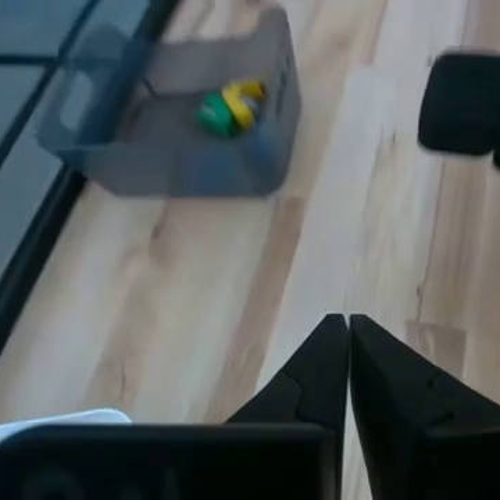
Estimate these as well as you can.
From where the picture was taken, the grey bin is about 34 cm away.
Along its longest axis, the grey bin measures 21 cm.
